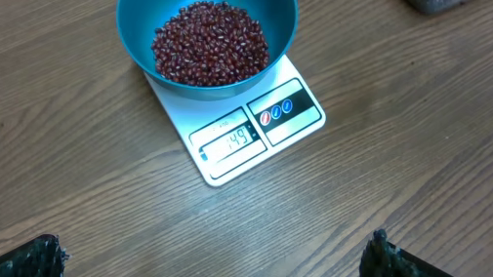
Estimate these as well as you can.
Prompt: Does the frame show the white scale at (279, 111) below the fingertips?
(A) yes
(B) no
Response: (B) no

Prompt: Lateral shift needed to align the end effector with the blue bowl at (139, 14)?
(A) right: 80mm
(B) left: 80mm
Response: (B) left: 80mm

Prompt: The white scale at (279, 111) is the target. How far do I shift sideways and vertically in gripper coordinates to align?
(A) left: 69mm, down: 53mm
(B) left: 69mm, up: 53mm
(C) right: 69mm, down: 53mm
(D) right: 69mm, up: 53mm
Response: (C) right: 69mm, down: 53mm

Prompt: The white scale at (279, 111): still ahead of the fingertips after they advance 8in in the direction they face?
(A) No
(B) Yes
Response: (B) Yes

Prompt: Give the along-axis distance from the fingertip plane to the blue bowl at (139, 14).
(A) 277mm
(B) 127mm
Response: (A) 277mm

